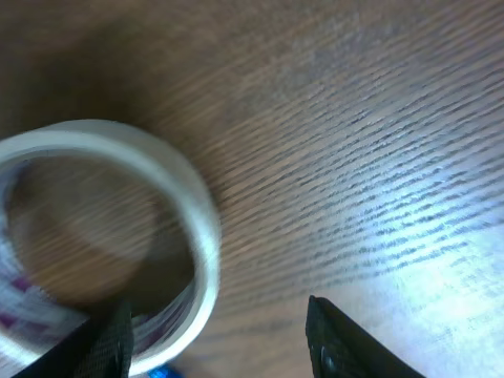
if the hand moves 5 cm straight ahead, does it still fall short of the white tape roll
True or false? false
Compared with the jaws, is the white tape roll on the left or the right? left
